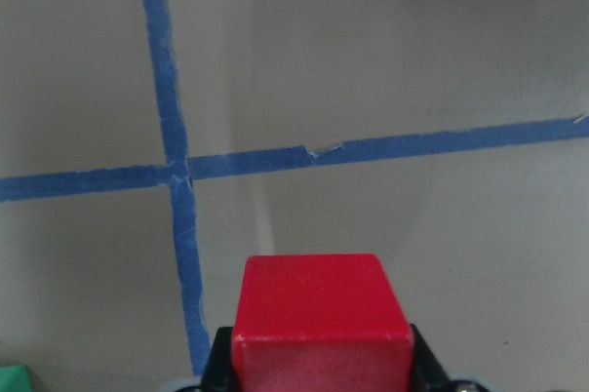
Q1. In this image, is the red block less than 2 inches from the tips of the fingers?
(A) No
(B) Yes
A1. B

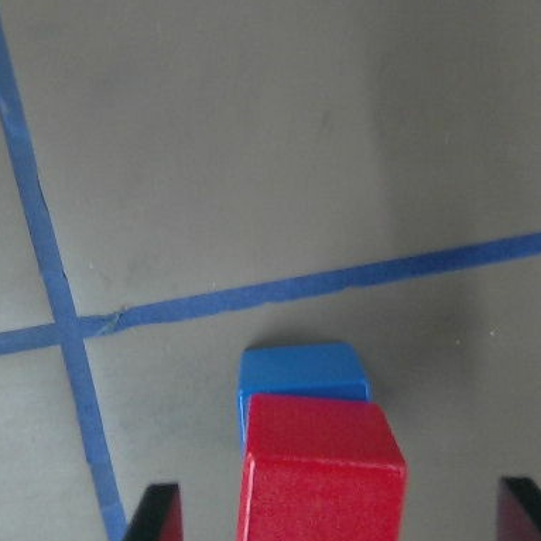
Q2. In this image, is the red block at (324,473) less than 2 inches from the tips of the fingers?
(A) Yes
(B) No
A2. A

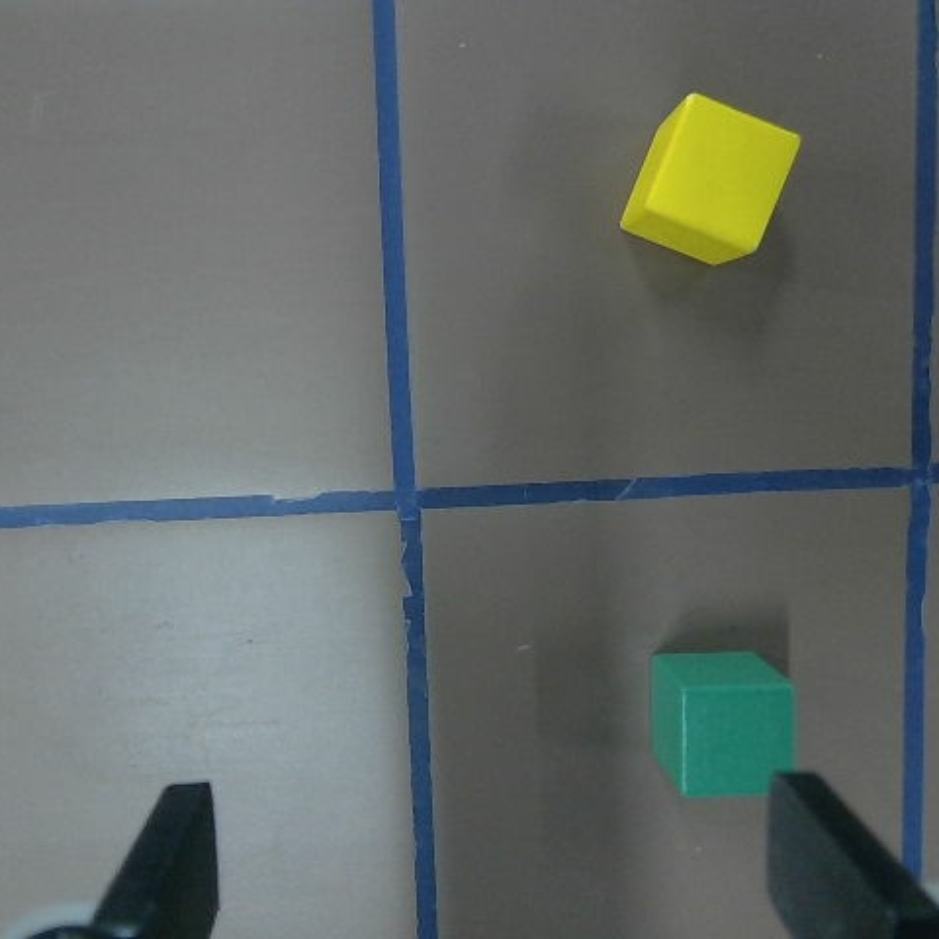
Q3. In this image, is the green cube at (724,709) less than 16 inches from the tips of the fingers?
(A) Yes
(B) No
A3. A

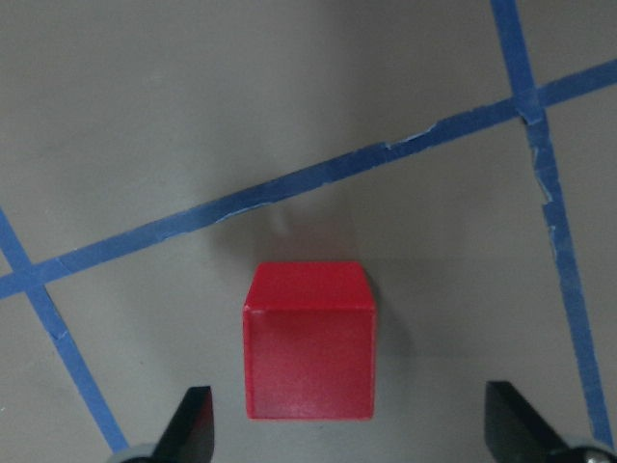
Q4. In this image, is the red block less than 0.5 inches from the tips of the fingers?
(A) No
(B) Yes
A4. A

